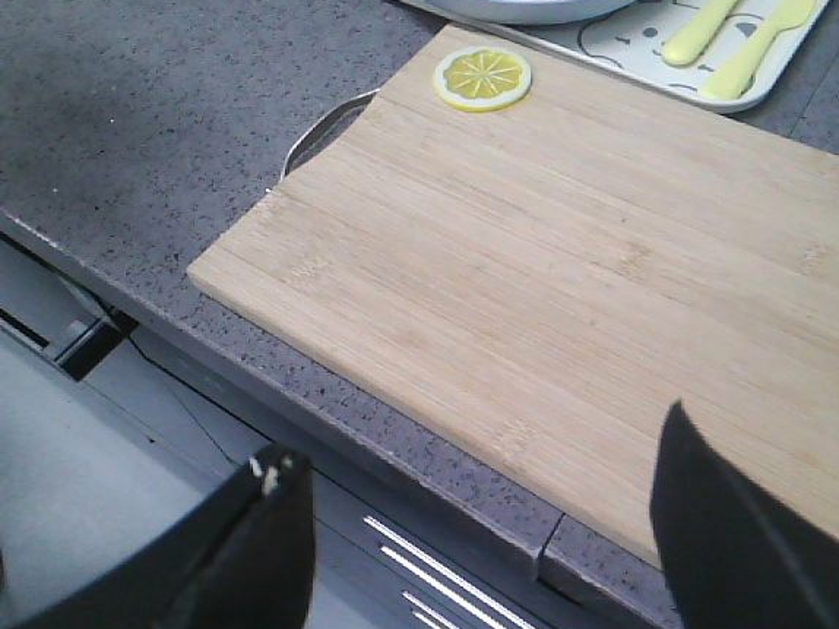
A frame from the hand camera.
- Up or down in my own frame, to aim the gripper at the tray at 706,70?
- Shift up.
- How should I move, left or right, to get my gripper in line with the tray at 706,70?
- Right for the tray at 706,70.
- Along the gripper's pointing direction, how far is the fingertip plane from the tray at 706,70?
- Estimated 36.9 cm.
